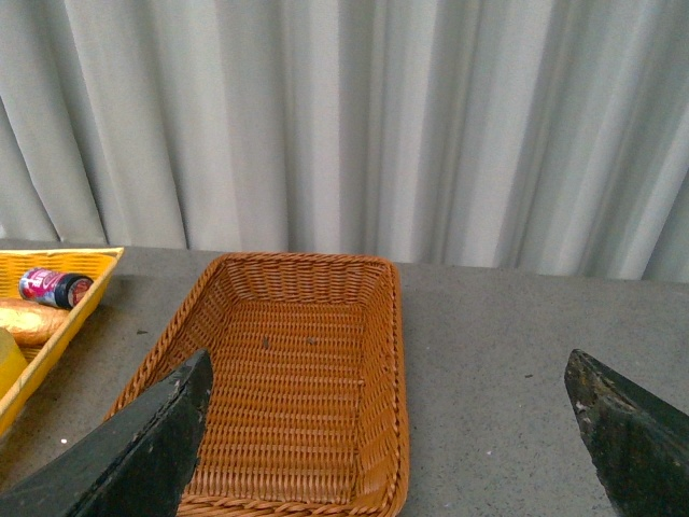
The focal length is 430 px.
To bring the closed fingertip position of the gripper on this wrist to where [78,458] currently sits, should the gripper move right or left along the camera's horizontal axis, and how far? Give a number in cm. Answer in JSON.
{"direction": "left", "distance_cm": 4.9}

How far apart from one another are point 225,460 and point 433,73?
0.514m

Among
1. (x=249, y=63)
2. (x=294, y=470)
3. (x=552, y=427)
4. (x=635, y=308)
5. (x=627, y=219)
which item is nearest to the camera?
(x=294, y=470)

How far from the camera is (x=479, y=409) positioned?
1.435 feet

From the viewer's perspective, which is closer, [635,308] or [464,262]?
[635,308]

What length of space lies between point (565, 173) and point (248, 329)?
19.86 inches

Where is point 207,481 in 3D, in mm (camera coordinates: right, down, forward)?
(-114, 181, 353)

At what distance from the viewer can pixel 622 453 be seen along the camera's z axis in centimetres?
8.1

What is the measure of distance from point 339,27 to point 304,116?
128 mm

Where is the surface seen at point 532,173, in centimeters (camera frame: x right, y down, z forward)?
(28.2, -13.5, 64.3)

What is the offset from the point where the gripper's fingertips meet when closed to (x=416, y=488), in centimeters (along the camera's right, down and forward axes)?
(5.2, 16.9, 26.2)

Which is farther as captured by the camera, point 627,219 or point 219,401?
point 627,219

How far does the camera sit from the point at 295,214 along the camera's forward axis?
703mm

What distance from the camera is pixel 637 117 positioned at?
1.902ft

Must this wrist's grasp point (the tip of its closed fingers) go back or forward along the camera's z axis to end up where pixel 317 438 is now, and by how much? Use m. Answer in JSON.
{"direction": "forward", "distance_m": 0.291}

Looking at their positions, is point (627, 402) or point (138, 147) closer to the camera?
point (627, 402)

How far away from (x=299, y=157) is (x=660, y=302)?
56.8cm

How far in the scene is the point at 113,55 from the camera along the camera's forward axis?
0.553 metres

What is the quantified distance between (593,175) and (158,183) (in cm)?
64.2

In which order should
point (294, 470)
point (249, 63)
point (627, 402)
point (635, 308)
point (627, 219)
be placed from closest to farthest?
point (627, 402) → point (294, 470) → point (249, 63) → point (635, 308) → point (627, 219)

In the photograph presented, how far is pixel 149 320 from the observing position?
1.842 ft

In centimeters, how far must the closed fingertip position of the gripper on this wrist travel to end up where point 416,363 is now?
41.2

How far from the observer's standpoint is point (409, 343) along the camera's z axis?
0.527 m

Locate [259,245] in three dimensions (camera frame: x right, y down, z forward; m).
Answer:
(-0.140, -0.031, 0.703)

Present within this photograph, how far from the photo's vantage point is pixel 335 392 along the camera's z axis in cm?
43.9

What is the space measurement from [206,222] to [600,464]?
0.691m

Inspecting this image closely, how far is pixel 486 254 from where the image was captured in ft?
2.263
